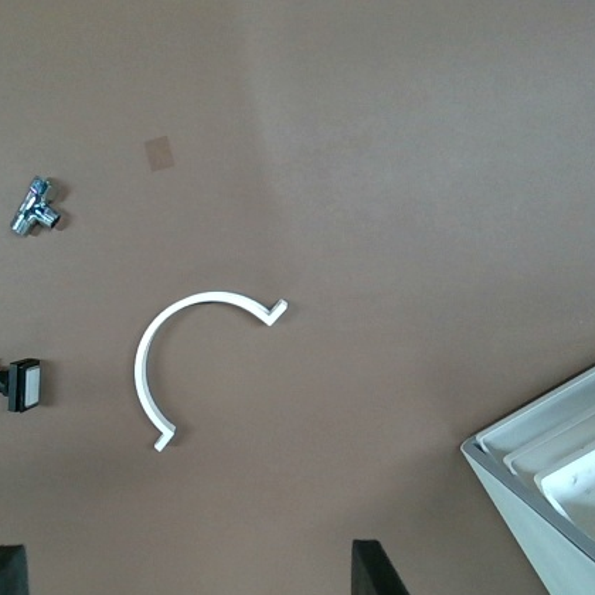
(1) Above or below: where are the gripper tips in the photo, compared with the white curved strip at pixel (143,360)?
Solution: below
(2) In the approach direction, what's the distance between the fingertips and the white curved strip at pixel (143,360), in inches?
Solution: 15.5 in
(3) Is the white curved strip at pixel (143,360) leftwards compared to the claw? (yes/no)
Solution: yes
